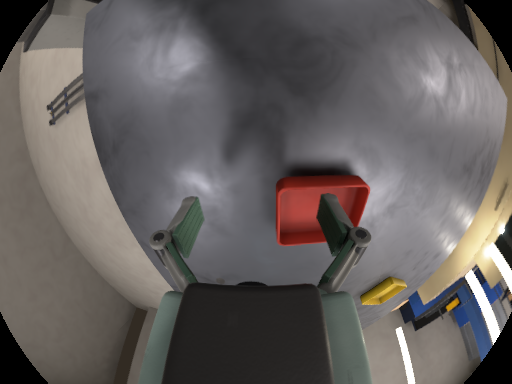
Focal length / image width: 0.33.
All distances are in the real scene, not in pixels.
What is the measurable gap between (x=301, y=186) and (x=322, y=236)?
8.5 centimetres

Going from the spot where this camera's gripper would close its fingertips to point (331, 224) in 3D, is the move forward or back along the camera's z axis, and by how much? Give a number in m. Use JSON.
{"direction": "back", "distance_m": 0.029}

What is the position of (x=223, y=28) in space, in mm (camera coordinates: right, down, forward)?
(-28, -142, 98)

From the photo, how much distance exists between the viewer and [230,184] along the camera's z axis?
18.0cm

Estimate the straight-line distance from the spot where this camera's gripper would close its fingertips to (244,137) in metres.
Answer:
0.067

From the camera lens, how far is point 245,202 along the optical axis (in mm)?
192

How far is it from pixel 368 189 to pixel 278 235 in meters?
0.109

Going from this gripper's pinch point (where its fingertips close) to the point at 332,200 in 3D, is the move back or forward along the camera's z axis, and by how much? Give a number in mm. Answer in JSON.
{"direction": "back", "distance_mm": 20}

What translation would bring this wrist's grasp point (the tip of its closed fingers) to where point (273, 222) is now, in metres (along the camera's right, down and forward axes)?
(0.019, 0.025, 0.071)

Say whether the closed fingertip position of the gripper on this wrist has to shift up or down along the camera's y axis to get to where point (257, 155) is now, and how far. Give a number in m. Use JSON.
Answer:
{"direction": "up", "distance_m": 0.048}

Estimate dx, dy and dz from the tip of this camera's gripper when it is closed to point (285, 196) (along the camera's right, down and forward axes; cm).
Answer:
(2.9, -0.7, 4.7)

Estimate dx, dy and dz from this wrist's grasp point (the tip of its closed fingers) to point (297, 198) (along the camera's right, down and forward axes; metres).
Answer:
(0.043, -0.005, 0.048)

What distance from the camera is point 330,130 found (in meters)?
0.146

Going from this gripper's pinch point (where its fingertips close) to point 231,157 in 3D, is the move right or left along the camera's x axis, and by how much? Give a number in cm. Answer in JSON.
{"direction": "left", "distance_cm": 2.7}

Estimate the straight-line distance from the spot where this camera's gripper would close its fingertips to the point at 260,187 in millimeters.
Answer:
49

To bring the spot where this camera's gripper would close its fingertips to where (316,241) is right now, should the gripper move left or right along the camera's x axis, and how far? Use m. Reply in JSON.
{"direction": "right", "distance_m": 0.070}

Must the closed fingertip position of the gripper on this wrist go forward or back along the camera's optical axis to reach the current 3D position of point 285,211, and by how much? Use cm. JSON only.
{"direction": "forward", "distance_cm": 5.8}

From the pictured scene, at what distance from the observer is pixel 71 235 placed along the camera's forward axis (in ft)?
6.362

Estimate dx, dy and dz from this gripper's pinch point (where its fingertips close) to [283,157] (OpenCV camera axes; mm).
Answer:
(24, -46, 27)

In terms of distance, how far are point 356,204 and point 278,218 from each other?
3.81 inches
